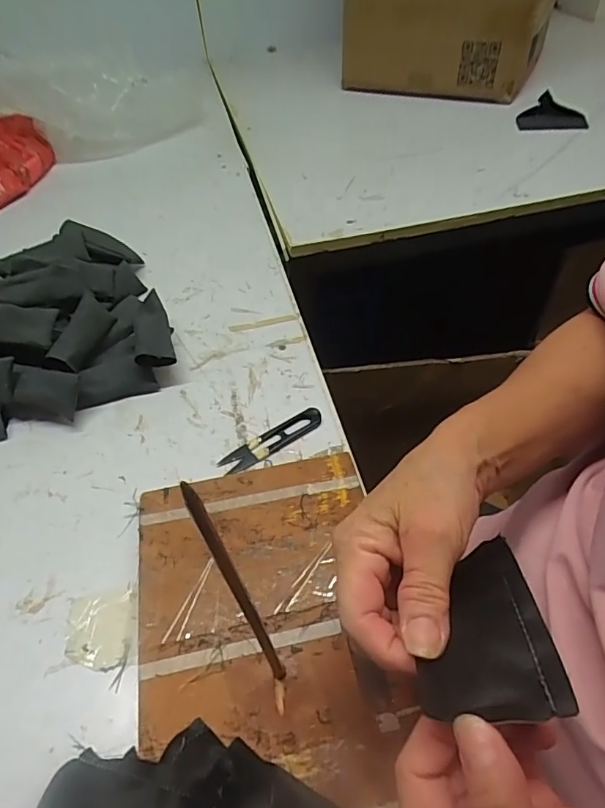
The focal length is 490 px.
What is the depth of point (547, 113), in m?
0.804
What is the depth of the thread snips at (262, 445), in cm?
44.2
